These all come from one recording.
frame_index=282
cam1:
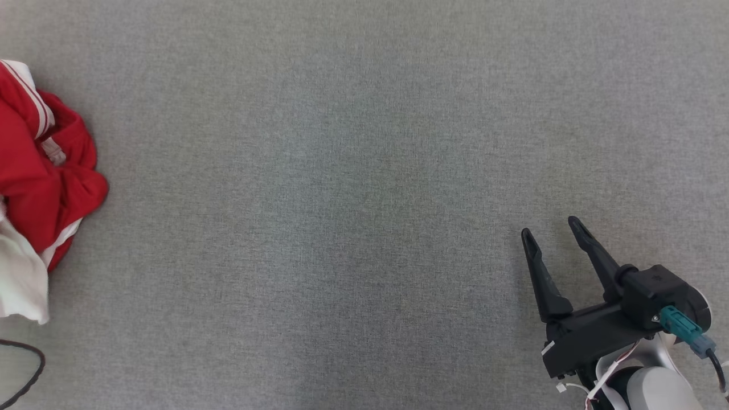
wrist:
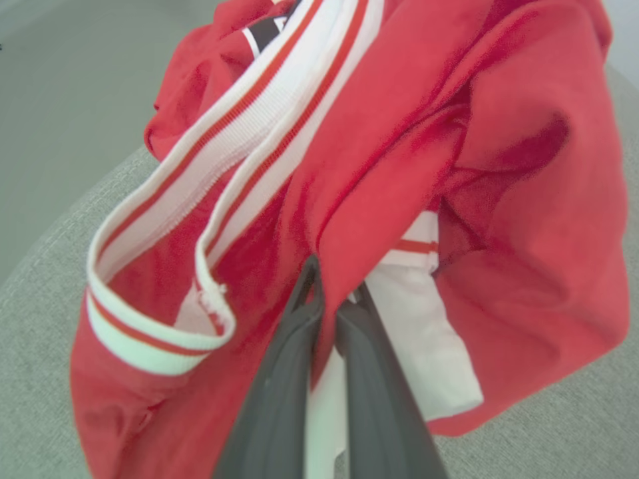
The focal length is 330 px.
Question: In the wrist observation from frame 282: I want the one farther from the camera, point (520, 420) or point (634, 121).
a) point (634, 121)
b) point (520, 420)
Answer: a

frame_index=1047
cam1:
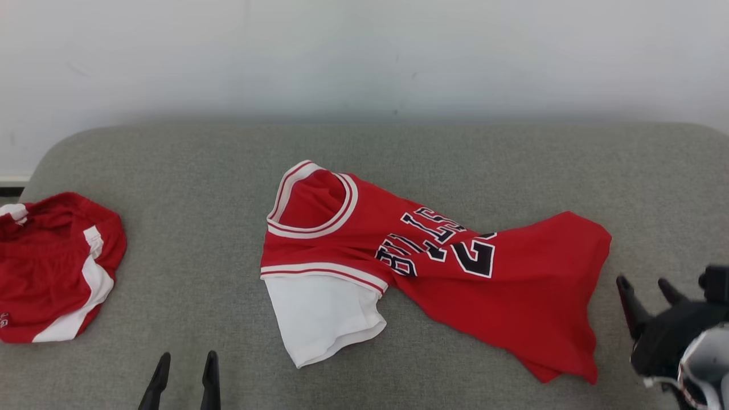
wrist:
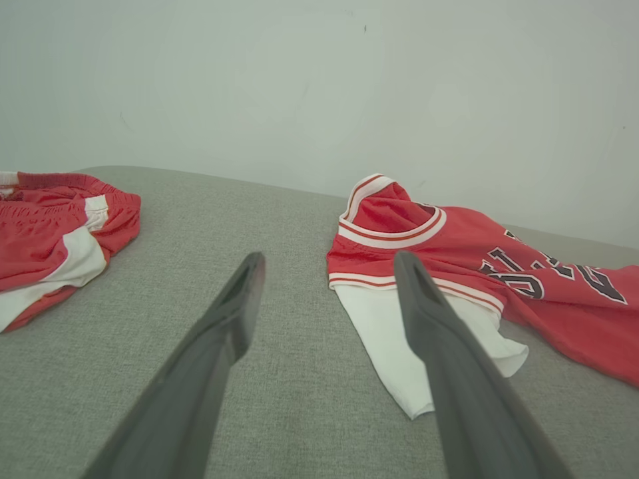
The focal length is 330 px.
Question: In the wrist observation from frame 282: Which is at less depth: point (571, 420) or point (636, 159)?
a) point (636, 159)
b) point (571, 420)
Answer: b

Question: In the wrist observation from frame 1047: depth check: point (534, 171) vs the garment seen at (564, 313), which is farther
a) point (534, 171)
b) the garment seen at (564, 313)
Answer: a

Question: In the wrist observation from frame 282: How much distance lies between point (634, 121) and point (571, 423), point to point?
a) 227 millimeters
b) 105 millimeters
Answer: a

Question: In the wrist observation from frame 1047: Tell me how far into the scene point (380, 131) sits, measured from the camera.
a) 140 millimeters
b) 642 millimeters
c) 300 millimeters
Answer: b

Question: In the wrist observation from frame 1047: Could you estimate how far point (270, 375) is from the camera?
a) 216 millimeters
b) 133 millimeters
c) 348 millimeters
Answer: a

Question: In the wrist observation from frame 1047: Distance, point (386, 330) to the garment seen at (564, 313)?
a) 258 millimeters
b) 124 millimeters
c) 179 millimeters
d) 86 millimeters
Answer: c

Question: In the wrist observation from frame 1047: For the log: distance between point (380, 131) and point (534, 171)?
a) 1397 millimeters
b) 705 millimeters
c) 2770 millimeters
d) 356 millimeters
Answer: d

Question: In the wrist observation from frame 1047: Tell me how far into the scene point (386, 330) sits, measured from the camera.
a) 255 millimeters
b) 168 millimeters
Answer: a

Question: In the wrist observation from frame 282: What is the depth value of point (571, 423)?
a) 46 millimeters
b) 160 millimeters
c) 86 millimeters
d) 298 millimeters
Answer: b

